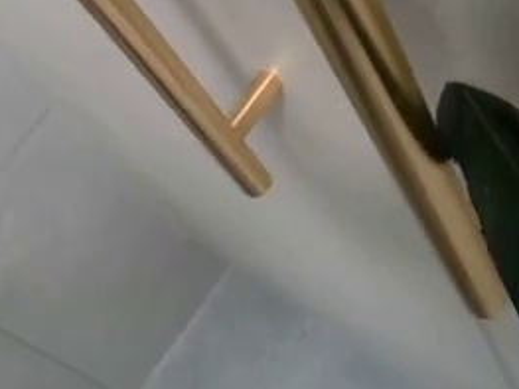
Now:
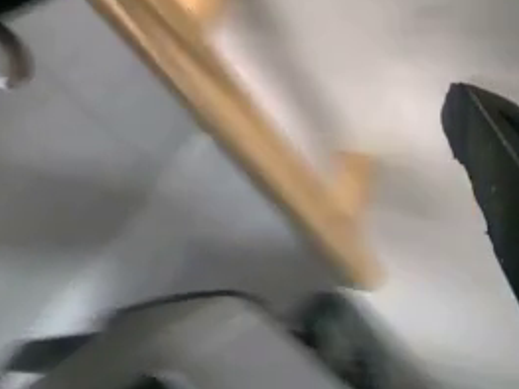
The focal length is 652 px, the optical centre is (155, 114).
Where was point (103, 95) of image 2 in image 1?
[29, 357]
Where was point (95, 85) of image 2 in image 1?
[18, 349]
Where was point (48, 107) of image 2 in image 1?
out of view
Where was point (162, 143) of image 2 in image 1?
out of view
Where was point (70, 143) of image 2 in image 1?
out of view
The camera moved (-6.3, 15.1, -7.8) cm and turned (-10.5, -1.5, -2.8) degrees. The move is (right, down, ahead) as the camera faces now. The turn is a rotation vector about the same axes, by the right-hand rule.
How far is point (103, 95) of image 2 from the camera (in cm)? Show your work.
Same point in image 1: (29, 357)
Lens distortion: small
Without the rotation = (29, 357) rotated by (10.5, 1.5, 2.8) degrees = (44, 222)
Parallax in y = 222 - 95 = 127 px
Pixels from centre = 222 - 114 = 108 px
Depth = (focal length * move down - pixels from centre * move ahead) / parallax = (652 * 15.1 - 108 * (-7.8)) / 127 = (9845.2 - (-842.4)) / 127 = 10687.6 / 127 = 84.2 cm
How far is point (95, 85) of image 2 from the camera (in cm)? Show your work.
Same point in image 1: (18, 349)
Lens distortion: small
Without the rotation = (18, 349) rotated by (10.5, 1.5, 2.8) degrees = (34, 214)
Parallax in y = 214 - 85 = 129 px
Pixels from centre = 214 - 114 = 100 px
Depth = (focal length * move down - pixels from centre * move ahead) / parallax = (652 * 15.1 - 100 * (-7.8)) / 129 = (9845.2 - (-780)) / 129 = 10625.2 / 129 = 82.4 cm
